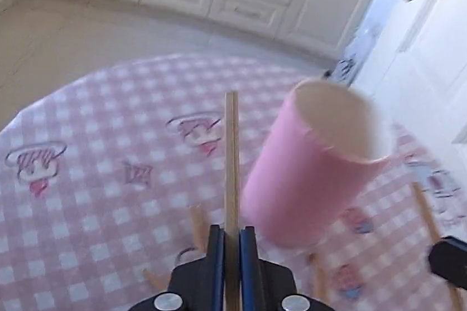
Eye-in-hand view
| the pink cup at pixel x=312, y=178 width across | 7.3 centimetres |
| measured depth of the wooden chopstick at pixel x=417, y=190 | 35.0 centimetres |
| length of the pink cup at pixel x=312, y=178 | 13.1 centimetres |
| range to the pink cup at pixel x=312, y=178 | 20.9 centimetres |
